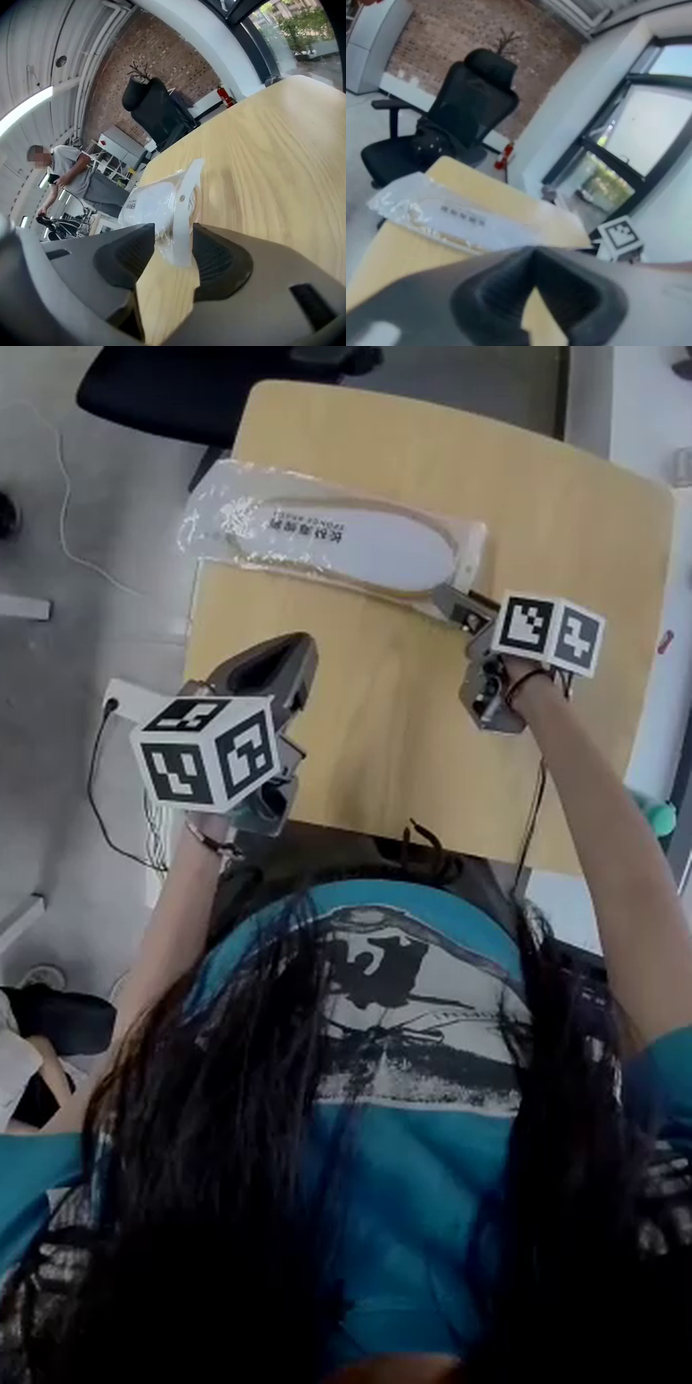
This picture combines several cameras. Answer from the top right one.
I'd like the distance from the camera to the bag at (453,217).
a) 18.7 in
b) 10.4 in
b) 10.4 in

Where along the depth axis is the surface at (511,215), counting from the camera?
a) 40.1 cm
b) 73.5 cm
a) 40.1 cm

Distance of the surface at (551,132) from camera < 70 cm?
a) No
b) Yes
a) No

